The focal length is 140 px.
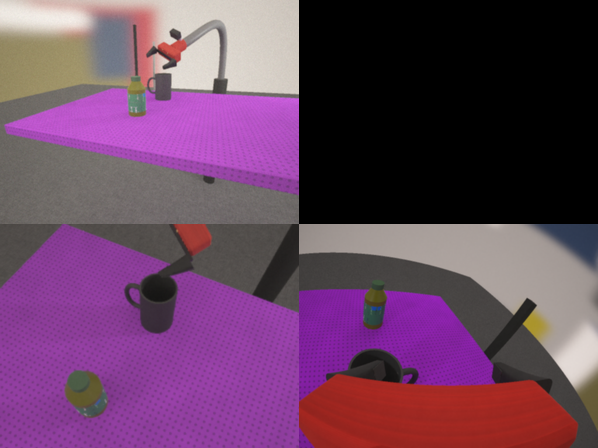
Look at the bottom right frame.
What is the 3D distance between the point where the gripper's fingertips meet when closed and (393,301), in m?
0.399

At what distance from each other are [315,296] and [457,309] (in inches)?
94.85

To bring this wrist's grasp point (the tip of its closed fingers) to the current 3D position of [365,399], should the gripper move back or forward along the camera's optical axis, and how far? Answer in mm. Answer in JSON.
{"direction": "back", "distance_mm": 84}

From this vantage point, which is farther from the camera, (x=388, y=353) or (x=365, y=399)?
(x=388, y=353)

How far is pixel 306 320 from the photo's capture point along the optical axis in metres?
0.217

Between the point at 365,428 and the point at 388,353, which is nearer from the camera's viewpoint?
the point at 365,428

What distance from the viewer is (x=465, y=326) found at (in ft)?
7.367

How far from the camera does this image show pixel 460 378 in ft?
1.075

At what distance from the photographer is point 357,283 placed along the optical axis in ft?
5.971

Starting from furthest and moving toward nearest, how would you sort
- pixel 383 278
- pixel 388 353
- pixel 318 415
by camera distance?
pixel 383 278 → pixel 388 353 → pixel 318 415

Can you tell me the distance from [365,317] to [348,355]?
104mm

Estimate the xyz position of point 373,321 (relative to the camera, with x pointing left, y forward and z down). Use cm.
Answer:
(18.5, 29.8, -3.7)

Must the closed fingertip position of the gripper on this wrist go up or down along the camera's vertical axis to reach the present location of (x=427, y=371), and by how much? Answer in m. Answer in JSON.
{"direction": "down", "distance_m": 0.048}

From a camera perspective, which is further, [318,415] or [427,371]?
[427,371]

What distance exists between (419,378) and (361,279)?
8.351ft

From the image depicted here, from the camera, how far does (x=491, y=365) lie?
415 mm

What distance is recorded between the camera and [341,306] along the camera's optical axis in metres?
0.313

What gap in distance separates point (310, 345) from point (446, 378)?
336 mm

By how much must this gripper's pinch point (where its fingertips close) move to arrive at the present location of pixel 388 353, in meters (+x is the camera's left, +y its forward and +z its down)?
(0.069, 0.042, -0.010)

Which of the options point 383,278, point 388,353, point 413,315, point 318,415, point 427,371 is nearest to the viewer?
point 318,415

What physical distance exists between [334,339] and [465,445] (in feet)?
1.123

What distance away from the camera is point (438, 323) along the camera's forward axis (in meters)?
0.460

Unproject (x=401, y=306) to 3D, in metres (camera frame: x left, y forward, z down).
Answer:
(0.163, 0.444, -0.104)

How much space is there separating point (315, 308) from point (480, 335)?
2.197m

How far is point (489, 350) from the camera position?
161.0 cm

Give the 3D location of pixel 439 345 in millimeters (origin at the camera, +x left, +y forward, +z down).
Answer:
(24, 386, 26)

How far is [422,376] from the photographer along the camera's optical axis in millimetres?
284
